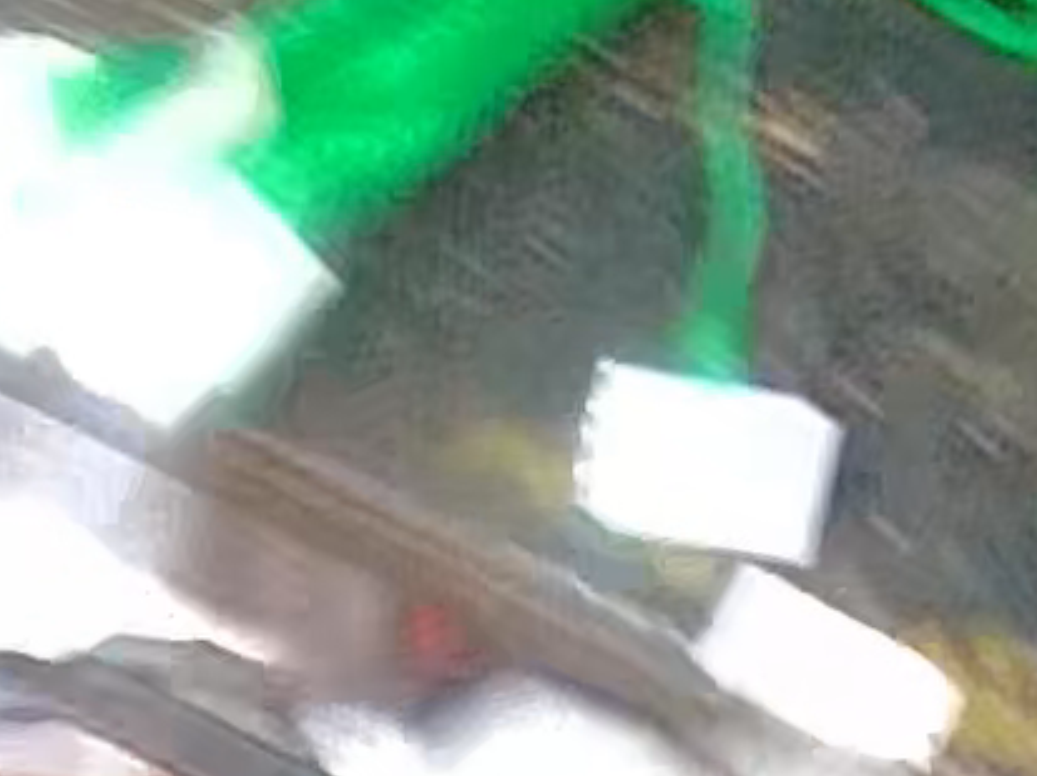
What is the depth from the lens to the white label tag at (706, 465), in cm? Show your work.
Opposite edges: (575, 443), (833, 487)
Actual size across the view ≈ 7.1 cm
Apparent size = √((833 - 575)² + (487 - 443)²) = 262 px
Focal length ≈ 1740 px
Depth = focal length · actual size / apparent size = 1740 · 7.1 / 262 = 47.2 cm
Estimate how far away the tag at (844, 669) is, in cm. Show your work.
Opposite edges: (710, 611), (949, 743)
Actual size across the view ≈ 7.4 cm
Apparent size = √((949 - 710)² + (743 - 611)²) = 273 px
Depth = focal length · actual size / apparent size = 1740 · 7.4 / 273 = 47.2 cm
